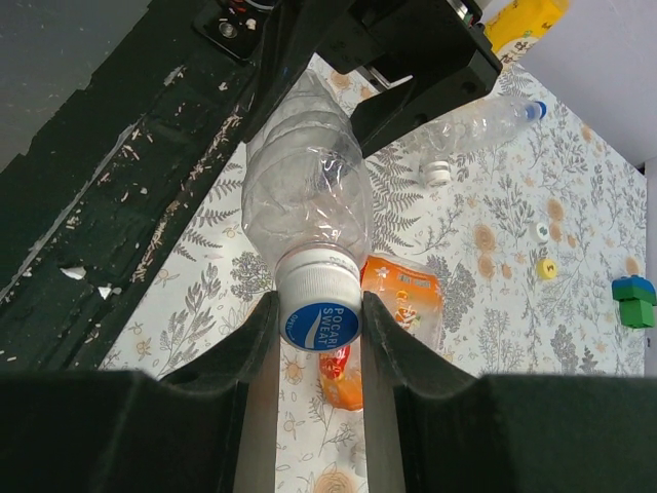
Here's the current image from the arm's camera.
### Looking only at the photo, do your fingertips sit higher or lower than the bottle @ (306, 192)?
lower

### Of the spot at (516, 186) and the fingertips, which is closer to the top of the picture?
the spot at (516, 186)

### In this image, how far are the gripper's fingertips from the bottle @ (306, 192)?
approx 1.9 in

